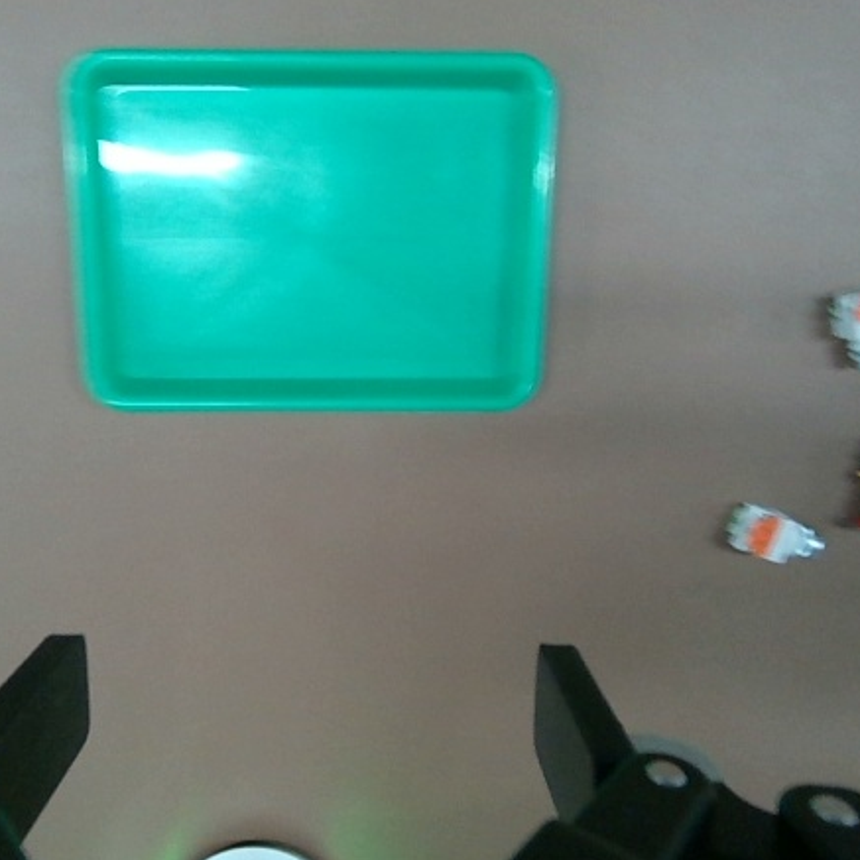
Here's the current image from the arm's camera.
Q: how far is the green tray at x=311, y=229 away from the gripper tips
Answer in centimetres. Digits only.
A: 44.5
